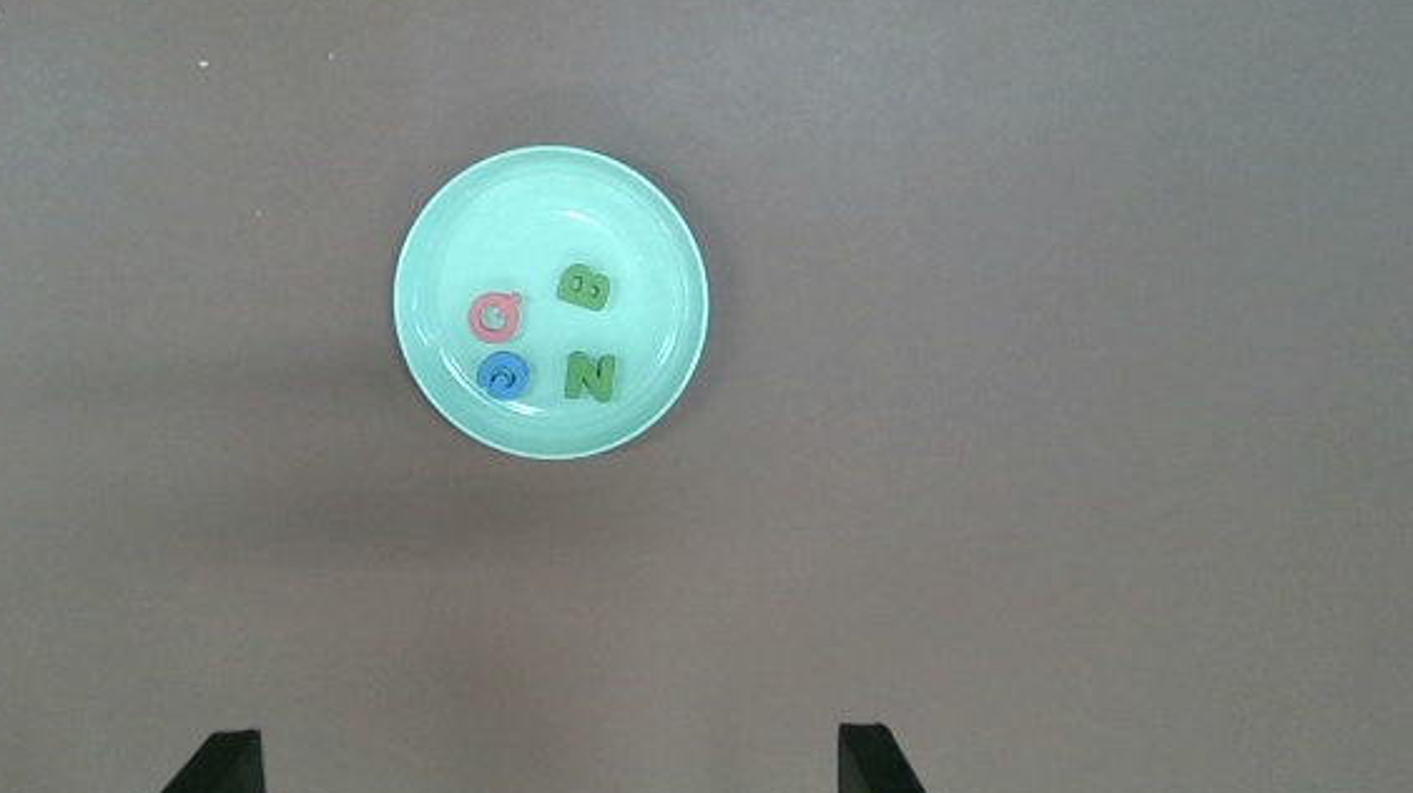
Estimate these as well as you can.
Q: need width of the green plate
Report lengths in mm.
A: about 196 mm
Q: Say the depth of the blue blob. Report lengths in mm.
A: about 637 mm
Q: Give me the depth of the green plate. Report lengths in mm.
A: about 631 mm
